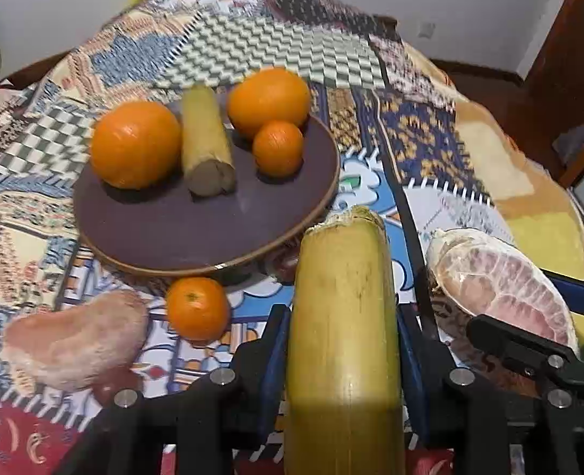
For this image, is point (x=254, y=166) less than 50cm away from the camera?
Yes.
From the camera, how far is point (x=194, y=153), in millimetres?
197mm.
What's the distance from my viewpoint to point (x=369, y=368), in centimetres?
8.7cm.
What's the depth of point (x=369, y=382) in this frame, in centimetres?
8.4cm.
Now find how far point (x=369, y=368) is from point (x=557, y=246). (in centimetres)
26.0cm.
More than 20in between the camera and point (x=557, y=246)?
No.
